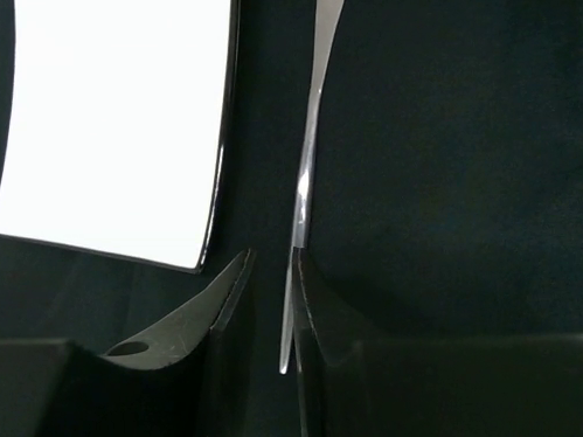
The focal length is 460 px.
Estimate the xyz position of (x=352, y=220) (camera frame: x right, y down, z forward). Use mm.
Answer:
(27, 1, 208)

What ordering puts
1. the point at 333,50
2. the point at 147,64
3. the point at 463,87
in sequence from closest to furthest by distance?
the point at 463,87
the point at 333,50
the point at 147,64

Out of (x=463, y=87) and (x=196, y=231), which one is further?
(x=196, y=231)

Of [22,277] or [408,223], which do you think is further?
[22,277]

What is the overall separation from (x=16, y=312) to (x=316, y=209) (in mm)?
244

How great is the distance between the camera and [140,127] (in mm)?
253

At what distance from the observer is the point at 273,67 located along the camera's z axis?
22.6 centimetres

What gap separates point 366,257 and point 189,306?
118 mm

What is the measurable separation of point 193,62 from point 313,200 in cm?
9.2

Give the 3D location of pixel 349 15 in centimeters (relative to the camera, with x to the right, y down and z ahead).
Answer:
(2.7, -9.4, 21.0)

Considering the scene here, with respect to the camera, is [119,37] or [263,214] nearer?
[263,214]

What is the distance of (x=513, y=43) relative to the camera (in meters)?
0.171

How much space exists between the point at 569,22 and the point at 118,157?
0.227m

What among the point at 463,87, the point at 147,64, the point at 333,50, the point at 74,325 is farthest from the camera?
the point at 74,325

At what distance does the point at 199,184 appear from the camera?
0.735 feet

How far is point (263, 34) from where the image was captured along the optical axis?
0.746 ft

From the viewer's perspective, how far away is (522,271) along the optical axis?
169 millimetres

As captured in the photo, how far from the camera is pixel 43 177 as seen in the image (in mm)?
304

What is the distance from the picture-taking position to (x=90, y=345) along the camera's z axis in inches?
11.26

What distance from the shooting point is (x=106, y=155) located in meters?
0.270

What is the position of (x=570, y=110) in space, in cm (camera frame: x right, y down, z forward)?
(9.8, -3.8, 15.9)

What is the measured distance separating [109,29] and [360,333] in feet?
0.853

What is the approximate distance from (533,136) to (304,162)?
0.098m
